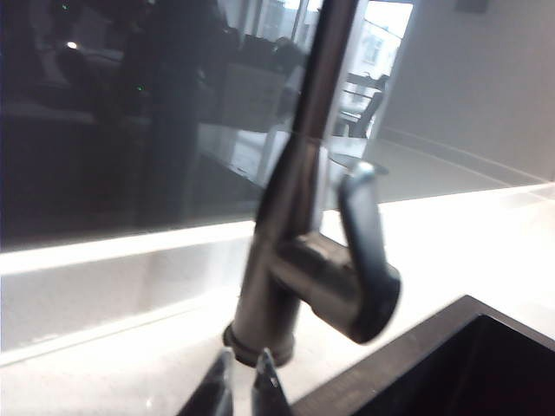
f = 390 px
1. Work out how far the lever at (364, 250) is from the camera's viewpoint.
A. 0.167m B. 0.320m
A
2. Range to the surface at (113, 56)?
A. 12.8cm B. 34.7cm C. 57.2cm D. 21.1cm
D
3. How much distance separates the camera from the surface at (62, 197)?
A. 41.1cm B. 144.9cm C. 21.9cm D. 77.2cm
C
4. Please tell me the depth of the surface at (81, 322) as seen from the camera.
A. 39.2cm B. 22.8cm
B
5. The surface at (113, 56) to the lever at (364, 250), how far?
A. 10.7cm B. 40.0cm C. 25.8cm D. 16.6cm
D
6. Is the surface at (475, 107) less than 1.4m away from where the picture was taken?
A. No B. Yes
B
